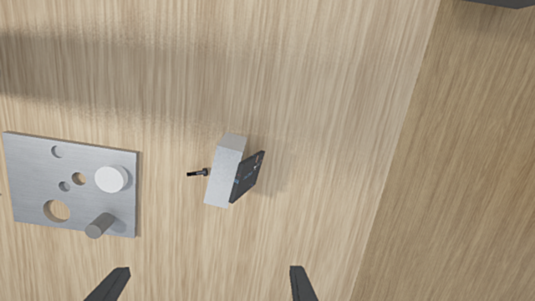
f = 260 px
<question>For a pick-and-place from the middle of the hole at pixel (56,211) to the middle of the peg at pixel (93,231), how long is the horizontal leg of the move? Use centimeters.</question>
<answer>9.0 cm</answer>
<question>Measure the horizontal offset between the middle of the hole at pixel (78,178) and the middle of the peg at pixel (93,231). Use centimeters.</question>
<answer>8.6 cm</answer>
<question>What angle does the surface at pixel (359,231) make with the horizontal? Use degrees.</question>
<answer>0 degrees</answer>
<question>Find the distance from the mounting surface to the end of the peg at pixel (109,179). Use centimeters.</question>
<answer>1.6 cm</answer>
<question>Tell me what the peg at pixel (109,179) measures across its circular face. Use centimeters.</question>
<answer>4.7 cm</answer>
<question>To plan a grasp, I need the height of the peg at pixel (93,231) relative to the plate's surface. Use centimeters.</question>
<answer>4.0 cm</answer>
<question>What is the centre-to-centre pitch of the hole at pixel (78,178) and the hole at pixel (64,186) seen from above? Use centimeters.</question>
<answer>3.2 cm</answer>
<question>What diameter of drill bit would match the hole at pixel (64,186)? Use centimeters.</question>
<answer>2.0 cm</answer>
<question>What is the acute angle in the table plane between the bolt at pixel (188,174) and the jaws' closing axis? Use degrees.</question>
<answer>10 degrees</answer>
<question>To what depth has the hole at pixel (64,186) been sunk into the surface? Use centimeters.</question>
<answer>0.9 cm</answer>
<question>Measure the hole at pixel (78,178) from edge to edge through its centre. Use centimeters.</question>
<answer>2.5 cm</answer>
